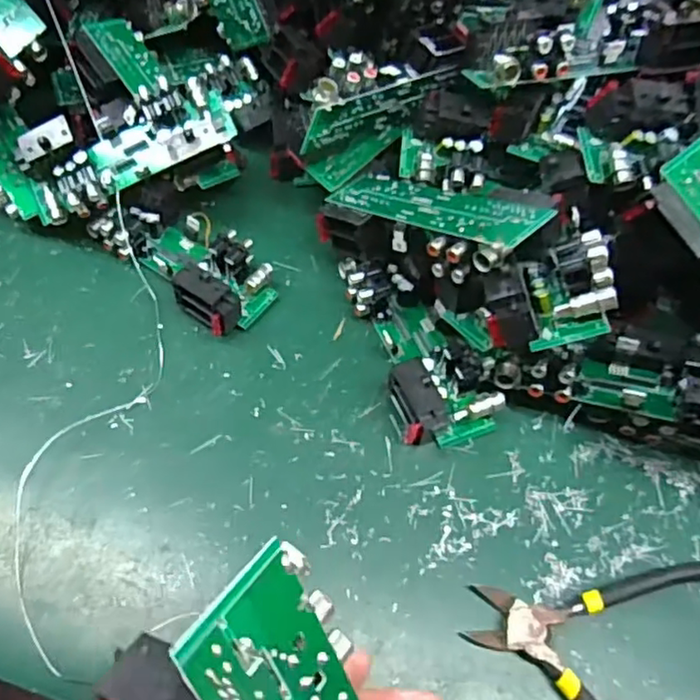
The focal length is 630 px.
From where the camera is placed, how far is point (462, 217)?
0.357m

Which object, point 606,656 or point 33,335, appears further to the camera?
point 33,335

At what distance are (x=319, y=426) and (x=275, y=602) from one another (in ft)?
0.747

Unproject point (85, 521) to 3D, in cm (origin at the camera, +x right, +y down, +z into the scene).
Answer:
(-14.7, 9.5, 32.6)

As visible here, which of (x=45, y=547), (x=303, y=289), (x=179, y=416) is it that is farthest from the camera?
(x=303, y=289)

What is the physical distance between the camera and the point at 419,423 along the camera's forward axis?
354 mm

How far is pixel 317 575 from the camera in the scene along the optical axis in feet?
1.066

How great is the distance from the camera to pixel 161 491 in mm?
340

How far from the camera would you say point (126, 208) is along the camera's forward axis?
0.419 meters

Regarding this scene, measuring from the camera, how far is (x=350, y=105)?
0.395 metres

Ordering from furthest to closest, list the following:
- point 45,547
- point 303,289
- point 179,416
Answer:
point 303,289, point 179,416, point 45,547

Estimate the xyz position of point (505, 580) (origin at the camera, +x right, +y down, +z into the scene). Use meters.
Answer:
(0.078, 0.120, 0.337)

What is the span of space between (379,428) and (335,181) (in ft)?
0.560

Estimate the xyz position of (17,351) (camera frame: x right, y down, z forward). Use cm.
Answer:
(-21.3, 0.1, 37.4)

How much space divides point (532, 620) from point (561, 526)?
0.189ft

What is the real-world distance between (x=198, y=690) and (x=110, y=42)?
1.432 feet

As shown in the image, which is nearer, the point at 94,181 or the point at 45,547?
the point at 45,547

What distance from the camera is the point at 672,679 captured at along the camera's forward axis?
0.324m

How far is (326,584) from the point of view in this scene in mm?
323

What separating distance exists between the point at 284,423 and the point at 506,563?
0.465ft

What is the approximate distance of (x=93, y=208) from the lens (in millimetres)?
403

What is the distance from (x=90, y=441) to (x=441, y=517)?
0.671 ft

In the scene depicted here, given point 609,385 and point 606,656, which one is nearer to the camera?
point 606,656
